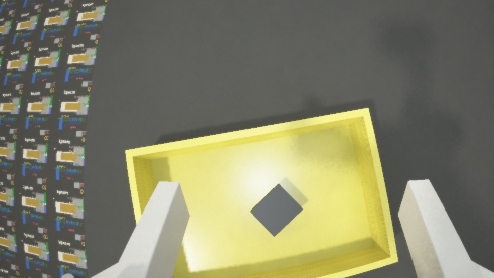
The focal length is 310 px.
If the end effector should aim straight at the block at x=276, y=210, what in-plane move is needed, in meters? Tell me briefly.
Just 0.01 m to the left and 0.12 m down.
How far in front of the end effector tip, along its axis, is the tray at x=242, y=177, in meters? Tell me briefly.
0.13 m more.
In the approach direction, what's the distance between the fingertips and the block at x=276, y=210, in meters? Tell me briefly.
Roughly 0.10 m.
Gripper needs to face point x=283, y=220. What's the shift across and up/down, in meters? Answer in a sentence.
Correction is 0.01 m to the left and 0.13 m down.
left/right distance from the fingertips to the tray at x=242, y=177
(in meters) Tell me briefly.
Probably 0.04 m to the left.
